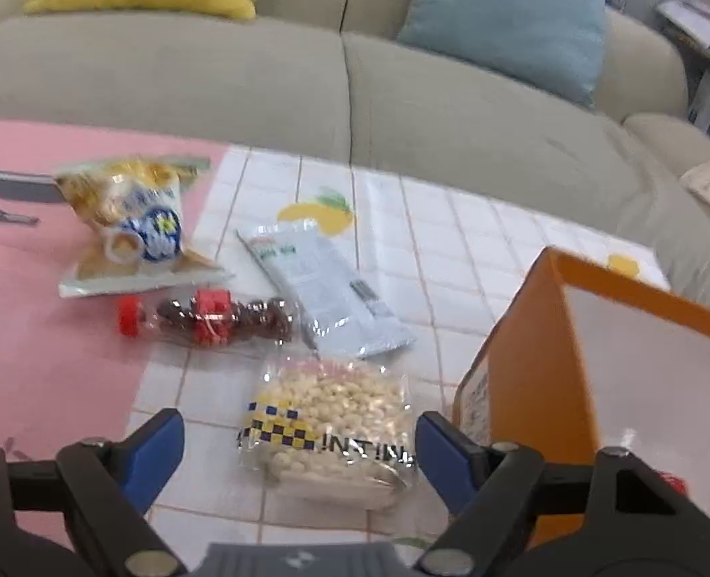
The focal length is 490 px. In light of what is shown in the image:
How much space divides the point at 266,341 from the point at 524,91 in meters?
0.808

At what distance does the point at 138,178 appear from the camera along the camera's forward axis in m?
0.284

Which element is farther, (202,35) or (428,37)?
(428,37)

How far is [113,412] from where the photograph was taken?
226 millimetres

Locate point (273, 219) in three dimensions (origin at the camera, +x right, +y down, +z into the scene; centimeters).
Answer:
(-6.3, -5.3, 38.6)

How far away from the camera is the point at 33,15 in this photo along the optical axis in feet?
2.316

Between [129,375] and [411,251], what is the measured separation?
0.238 metres

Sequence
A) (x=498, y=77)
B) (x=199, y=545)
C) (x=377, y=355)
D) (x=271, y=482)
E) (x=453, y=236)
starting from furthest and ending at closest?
1. (x=498, y=77)
2. (x=453, y=236)
3. (x=377, y=355)
4. (x=271, y=482)
5. (x=199, y=545)

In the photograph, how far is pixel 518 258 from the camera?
1.445 feet

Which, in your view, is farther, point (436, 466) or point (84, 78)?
point (84, 78)

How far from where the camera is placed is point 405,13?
1010 mm

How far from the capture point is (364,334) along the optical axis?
300mm

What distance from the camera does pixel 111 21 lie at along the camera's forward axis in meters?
0.678

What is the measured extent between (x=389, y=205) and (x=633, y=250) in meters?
0.320

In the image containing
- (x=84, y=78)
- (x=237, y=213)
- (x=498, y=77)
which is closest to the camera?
(x=237, y=213)

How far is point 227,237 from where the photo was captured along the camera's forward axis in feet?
1.165

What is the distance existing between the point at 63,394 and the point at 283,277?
155 mm

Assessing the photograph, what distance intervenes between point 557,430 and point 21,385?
0.823 feet

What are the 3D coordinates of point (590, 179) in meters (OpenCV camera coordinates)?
(0.332, -0.152, 0.640)

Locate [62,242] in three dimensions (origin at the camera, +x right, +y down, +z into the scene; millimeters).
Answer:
(-200, -33, 305)

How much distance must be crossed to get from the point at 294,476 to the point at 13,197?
0.312 metres

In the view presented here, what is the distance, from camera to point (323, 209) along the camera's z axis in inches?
16.37

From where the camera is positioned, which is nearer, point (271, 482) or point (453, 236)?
point (271, 482)
